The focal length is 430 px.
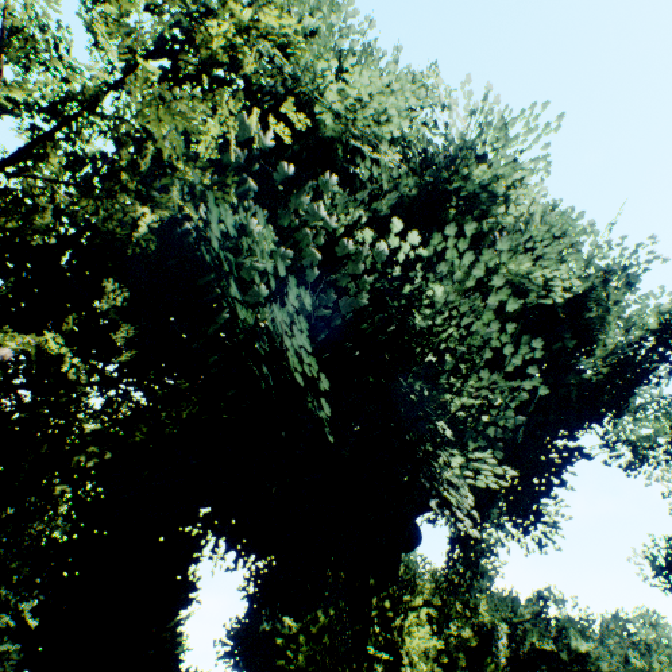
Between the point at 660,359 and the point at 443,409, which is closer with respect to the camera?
the point at 443,409

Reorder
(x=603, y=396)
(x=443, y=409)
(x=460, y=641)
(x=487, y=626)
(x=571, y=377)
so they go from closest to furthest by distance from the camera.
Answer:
(x=443, y=409)
(x=571, y=377)
(x=603, y=396)
(x=460, y=641)
(x=487, y=626)

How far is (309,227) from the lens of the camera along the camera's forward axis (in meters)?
14.3

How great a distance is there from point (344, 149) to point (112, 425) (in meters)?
15.6

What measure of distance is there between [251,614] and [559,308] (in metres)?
73.6

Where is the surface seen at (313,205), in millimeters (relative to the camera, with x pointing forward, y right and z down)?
(11906, -538, -3470)

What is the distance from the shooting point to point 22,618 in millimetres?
21715

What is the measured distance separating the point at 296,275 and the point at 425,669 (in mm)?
12859

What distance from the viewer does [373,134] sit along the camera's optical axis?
55.8ft

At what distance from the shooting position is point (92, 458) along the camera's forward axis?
9056 millimetres

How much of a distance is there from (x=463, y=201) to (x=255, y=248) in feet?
40.7

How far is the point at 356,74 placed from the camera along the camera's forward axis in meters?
15.6

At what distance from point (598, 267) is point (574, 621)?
48526mm

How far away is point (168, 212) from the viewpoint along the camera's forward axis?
1115cm

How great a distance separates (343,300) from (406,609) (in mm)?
9377

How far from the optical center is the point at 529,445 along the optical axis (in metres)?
21.4

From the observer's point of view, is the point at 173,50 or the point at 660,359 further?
the point at 660,359

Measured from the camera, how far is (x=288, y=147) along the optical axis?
17.0m

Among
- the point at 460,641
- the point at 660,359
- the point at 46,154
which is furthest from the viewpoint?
the point at 460,641

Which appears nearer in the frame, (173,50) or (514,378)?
(173,50)

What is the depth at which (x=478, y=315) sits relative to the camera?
44.2ft

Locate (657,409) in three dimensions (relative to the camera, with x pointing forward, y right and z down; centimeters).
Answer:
(2374, 1902, 432)

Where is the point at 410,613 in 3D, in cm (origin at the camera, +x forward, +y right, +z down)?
(1235, 228, 834)
